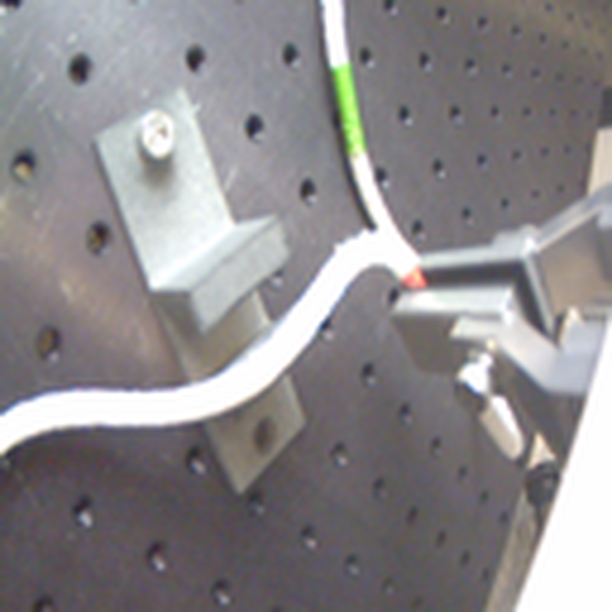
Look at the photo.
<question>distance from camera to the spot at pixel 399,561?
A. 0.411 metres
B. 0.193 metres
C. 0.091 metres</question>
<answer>B</answer>
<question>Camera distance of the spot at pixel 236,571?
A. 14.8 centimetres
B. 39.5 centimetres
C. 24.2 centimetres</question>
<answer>A</answer>
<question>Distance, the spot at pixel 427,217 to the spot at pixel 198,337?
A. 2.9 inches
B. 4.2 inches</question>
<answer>B</answer>
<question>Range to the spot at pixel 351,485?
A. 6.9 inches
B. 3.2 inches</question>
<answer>A</answer>
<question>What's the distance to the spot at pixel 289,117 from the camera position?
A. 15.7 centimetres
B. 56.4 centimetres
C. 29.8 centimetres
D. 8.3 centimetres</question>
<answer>A</answer>
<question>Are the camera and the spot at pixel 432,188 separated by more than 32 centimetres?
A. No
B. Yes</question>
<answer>A</answer>
